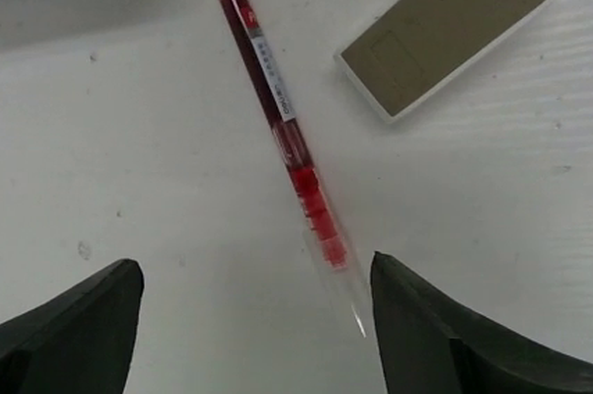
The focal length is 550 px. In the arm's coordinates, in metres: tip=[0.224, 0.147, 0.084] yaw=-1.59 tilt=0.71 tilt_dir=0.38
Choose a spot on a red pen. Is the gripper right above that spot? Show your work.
Red pen: at (335, 250)
Spot straight below the gripper: (308, 217)
Gap right in the image ≈ 0.009 m
Gap up in the image ≈ -0.013 m
Image right, in the arm's axes = (cos(yaw), sin(yaw)) = (cos(-1.59), sin(-1.59)) = (-0.019, -1.000)
Image up, in the arm's axes = (-sin(yaw), cos(yaw)) = (1.000, -0.019)
Move = gap right * image right + gap up * image up = 0.009 * (-0.019, -1.000) + (-0.013) * (1.000, -0.019) = (-0.013, -0.009) m
Target = tip + move = (0.224, 0.147) + (-0.013, -0.009) = (0.211, 0.138) m
Distance to move = sqrt((-0.013)^2 + (-0.009)^2) = 0.016 m
Lined up (within 0.02 m)? 0.016 < 0.02, so yes
